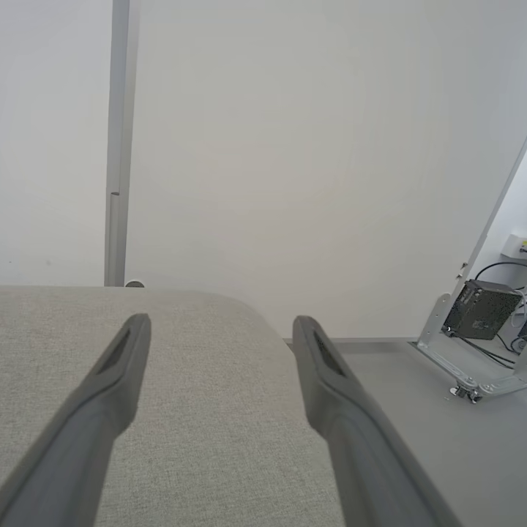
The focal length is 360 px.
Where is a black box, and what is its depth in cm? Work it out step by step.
Location: (481, 307)
Edges: (468, 339), (497, 283)
Apparent size = √((497 - 468)² + (339 - 283)²) = 63 px
True size ≈ 22.5 cm
Distance from the camera = focal length · true size / apparent size = 360 · 22.5 / 63 = 128.6 cm
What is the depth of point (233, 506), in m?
0.251
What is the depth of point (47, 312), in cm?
41.1
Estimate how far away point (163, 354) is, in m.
0.386
